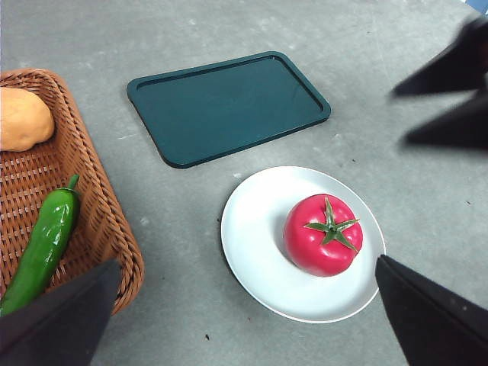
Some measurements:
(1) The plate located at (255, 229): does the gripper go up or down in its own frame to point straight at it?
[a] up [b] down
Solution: [b] down
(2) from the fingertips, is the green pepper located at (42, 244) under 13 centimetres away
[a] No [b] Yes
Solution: [a] No
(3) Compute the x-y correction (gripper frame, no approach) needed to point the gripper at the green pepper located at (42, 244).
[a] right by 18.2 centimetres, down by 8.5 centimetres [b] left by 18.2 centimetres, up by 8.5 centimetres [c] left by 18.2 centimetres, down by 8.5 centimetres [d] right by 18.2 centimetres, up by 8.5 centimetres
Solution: [c] left by 18.2 centimetres, down by 8.5 centimetres
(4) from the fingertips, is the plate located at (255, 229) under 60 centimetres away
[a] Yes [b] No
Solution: [a] Yes
